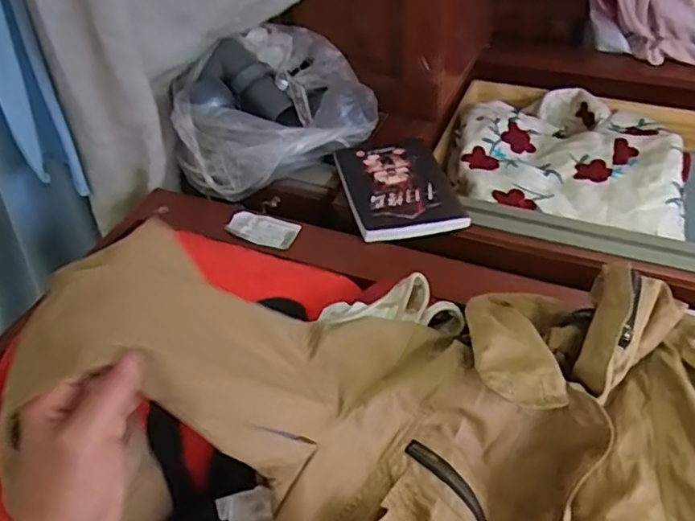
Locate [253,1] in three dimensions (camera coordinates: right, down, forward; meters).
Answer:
(-0.128, -0.355, 0.819)

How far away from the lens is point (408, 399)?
45.4 cm

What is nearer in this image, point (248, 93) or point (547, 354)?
point (547, 354)

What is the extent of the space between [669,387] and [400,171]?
51.1cm

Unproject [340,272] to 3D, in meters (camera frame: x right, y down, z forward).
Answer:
(-0.009, 0.016, 0.766)

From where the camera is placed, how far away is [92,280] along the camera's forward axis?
1.064 ft

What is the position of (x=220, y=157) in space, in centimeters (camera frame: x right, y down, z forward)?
(-18.0, -14.6, 84.4)

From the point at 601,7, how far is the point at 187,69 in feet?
2.433

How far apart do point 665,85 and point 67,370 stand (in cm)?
114.4

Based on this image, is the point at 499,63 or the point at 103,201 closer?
the point at 103,201

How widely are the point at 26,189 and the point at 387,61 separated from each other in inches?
23.39

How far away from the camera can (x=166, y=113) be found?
84.1cm

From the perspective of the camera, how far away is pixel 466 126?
1.024 metres

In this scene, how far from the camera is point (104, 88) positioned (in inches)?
30.81

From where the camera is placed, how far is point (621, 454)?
0.435 metres

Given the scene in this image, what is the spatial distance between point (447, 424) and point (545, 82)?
2.955 feet

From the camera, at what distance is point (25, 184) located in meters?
0.915

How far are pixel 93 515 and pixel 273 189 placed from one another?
0.633 m

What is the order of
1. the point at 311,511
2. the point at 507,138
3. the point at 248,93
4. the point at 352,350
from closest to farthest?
the point at 311,511 < the point at 352,350 < the point at 248,93 < the point at 507,138

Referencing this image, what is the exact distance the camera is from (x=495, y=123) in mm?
1038

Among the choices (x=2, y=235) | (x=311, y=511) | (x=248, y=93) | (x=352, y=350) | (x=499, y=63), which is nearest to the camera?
(x=311, y=511)

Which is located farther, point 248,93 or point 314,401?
point 248,93

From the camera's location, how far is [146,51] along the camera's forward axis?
0.757 m
